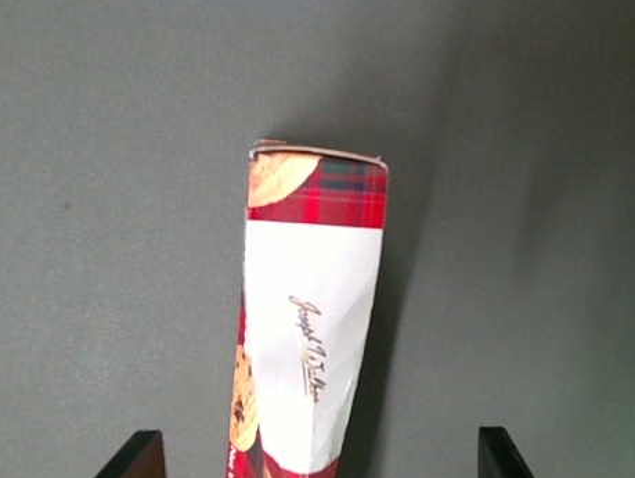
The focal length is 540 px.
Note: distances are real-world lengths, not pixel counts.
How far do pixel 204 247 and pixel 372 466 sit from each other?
13.2 centimetres

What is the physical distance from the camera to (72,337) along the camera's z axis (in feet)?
0.781

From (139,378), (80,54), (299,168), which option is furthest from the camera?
(139,378)

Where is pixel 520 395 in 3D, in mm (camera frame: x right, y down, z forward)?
(99, 76, 253)

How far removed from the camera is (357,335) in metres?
0.151

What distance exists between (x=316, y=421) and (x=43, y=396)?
0.502ft

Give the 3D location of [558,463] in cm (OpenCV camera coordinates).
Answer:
(12.2, 11.4, 26.0)

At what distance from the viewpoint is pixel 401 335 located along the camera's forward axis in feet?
0.804

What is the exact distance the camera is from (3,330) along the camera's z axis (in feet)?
0.776

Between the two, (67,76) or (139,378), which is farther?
(139,378)

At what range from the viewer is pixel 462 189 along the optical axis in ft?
0.769

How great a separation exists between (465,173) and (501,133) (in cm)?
2.3

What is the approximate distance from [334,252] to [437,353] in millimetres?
125

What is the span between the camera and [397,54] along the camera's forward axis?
0.732 feet

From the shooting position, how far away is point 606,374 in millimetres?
253

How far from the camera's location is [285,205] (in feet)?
0.481

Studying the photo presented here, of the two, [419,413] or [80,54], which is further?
[419,413]

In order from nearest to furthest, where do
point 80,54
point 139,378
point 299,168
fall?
point 299,168 < point 80,54 < point 139,378

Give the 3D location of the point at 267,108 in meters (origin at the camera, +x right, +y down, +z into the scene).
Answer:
(-0.020, -0.053, 0.225)

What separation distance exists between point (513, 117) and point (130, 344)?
7.66 inches

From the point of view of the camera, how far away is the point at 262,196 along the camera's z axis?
152 mm

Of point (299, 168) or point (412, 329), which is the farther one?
point (412, 329)

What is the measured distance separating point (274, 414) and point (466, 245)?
125 mm
